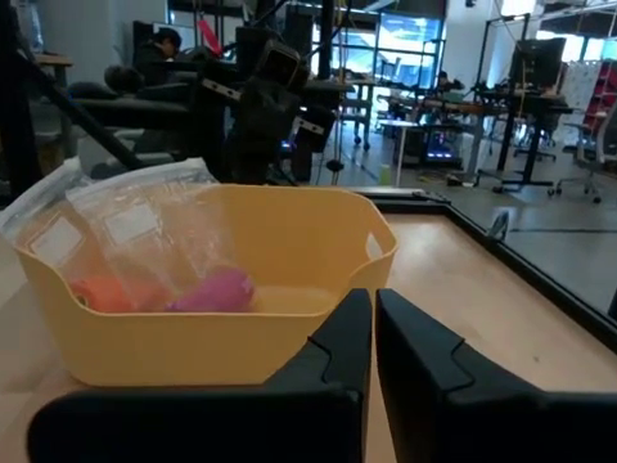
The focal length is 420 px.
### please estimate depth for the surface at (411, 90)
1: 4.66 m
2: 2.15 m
1

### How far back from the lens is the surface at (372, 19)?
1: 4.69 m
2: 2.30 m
1

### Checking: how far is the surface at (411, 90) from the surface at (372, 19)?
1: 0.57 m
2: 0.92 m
2

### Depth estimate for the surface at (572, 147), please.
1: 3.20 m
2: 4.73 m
2

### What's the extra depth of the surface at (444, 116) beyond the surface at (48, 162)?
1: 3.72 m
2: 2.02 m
2

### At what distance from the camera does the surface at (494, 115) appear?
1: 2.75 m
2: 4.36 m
2

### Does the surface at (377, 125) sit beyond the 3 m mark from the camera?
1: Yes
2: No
1

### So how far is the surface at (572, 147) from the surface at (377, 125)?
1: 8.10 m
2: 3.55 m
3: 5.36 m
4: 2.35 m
4

